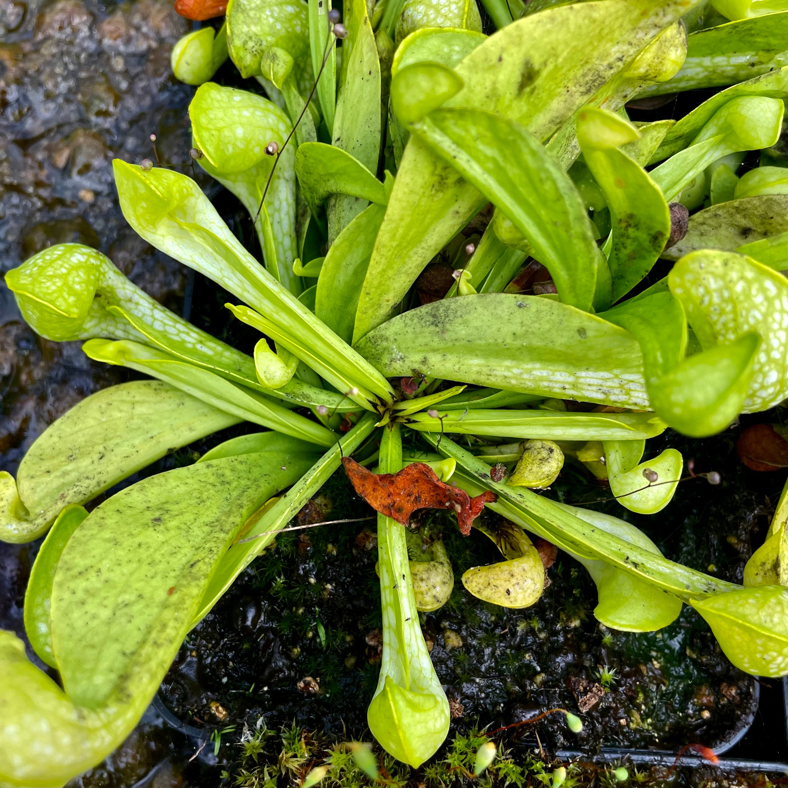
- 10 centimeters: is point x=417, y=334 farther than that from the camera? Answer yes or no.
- yes
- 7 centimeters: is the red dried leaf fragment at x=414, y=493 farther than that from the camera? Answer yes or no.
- yes
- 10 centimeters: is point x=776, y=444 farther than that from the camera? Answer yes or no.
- yes
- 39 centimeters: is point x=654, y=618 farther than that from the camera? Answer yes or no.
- no
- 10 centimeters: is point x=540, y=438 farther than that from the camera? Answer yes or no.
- yes
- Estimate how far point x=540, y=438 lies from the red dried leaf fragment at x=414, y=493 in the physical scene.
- ~3.1 centimeters
